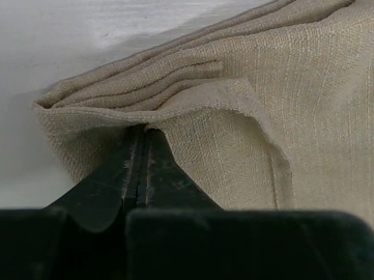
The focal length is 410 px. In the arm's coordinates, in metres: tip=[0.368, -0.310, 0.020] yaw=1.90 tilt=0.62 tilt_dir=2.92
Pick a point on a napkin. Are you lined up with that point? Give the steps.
Napkin: pixel (345, 96)
Where the gripper would land if it went straight down: (139, 127)
Error right in the image ≈ 0.091 m
Error up in the image ≈ 0.003 m
Image right, in the arm's axes = (cos(yaw), sin(yaw)) = (cos(1.90), sin(1.90)) = (-0.323, 0.946)
Image up, in the arm's axes = (-sin(yaw), cos(yaw)) = (-0.946, -0.323)
Move = error right * image right + error up * image up = 0.091 * (-0.323, 0.946) + 0.003 * (-0.946, -0.323) = (-0.032, 0.085) m
Goal = tip + move = (0.368, -0.310) + (-0.032, 0.085) = (0.336, -0.225) m
Length of the move = sqrt((-0.032)^2 + 0.085^2) = 0.091 m
Lined up (within 0.02 m)? 0.091 >= 0.02, so no
